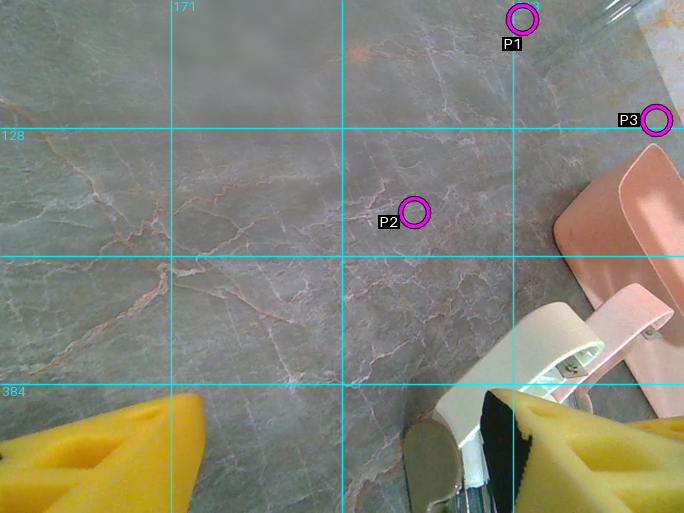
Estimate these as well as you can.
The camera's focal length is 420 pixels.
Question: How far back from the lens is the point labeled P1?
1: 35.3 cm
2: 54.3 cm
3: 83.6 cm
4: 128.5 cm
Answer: 1: 35.3 cm

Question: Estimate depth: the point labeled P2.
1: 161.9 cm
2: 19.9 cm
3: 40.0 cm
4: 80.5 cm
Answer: 2: 19.9 cm

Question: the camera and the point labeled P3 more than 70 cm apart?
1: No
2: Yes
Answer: 1: No

